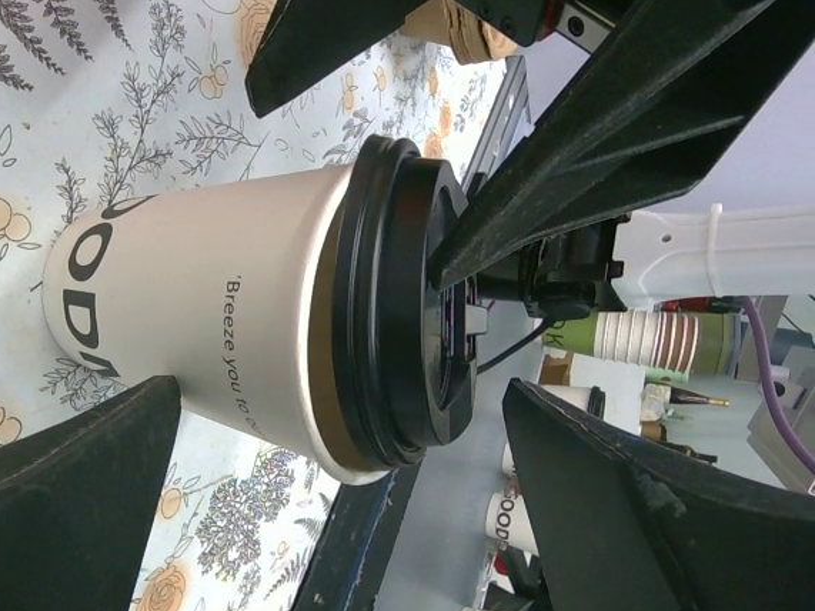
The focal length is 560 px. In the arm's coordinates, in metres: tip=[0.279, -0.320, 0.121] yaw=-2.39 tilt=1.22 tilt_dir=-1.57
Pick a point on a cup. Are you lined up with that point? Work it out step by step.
Cup: pixel (277, 293)
Going straight down, the gripper lands at: (341, 391)
Gap right in the picture ≈ -0.030 m
Gap up in the picture ≈ 0.028 m
Picture right, in the arm's axes = (cos(yaw), sin(yaw)) = (cos(-2.39), sin(-2.39)) = (-0.731, -0.683)
Picture up, in the arm's axes = (-sin(yaw), cos(yaw)) = (0.683, -0.731)
Move = gap right · picture right + gap up · picture up = -0.030 · (-0.731, -0.683) + 0.028 · (0.683, -0.731) = (0.041, 0.000) m
Target = tip + move = (0.279, -0.320) + (0.041, 0.000) = (0.320, -0.320) m
Distance to move = √(0.041² + 0.000²) = 0.041 m
Lined up (within 0.02 m)? 0.041 ≥ 0.02, so no
